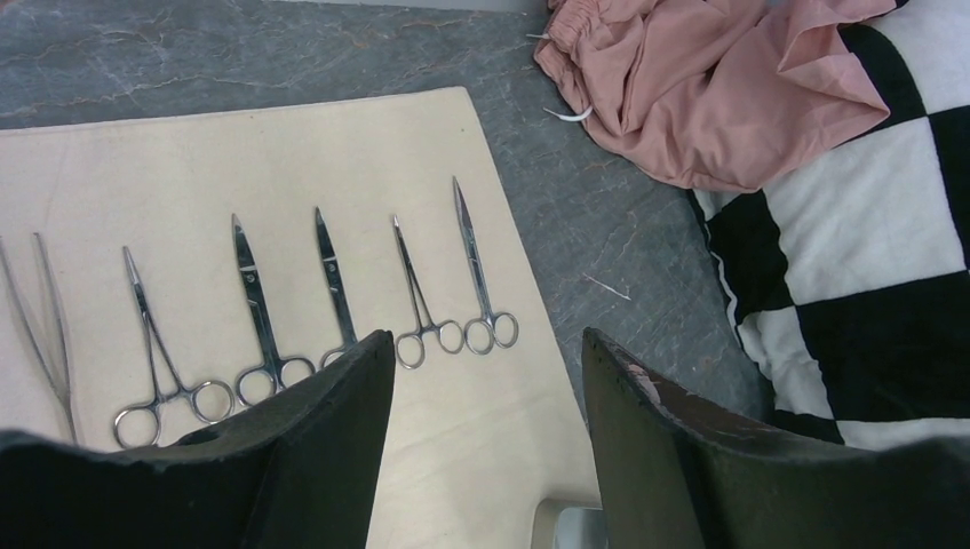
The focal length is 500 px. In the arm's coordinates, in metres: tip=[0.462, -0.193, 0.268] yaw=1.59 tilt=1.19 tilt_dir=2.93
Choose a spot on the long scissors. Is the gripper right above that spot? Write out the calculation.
Long scissors: pixel (273, 365)
Spot straight below the gripper: (320, 377)
Error right in the picture ≈ -0.032 m
Error up in the picture ≈ 0.007 m
Picture right, in the arm's axes = (cos(yaw), sin(yaw)) = (cos(1.59), sin(1.59)) = (-0.019, 1.000)
Picture up, in the arm's axes = (-sin(yaw), cos(yaw)) = (-1.000, -0.019)
Move = error right × picture right + error up × picture up = -0.032 × (-0.019, 1.000) + 0.007 × (-1.000, -0.019) = (-0.006, -0.032) m
New position = tip + move = (0.462, -0.193) + (-0.006, -0.032) = (0.456, -0.225) m
Distance to move = √((-0.006)² + (-0.032)²) = 0.033 m
Lined up (within 0.02 m)? 0.033 ≥ 0.02, so no
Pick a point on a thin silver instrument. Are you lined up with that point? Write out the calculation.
Thin silver instrument: pixel (55, 371)
Spot straight below the gripper: (320, 377)
Error right in the picture ≈ -0.150 m
Error up in the picture ≈ 0.000 m
Picture right, in the arm's axes = (cos(yaw), sin(yaw)) = (cos(1.59), sin(1.59)) = (-0.019, 1.000)
Picture up, in the arm's axes = (-sin(yaw), cos(yaw)) = (-1.000, -0.019)
Move = error right × picture right + error up × picture up = -0.150 × (-0.019, 1.000) + 0.000 × (-1.000, -0.019) = (0.003, -0.150) m
New position = tip + move = (0.462, -0.193) + (0.003, -0.150) = (0.465, -0.343) m
Distance to move = √(0.003² + (-0.150)²) = 0.150 m
Lined up (within 0.02 m)? 0.150 ≥ 0.02, so no
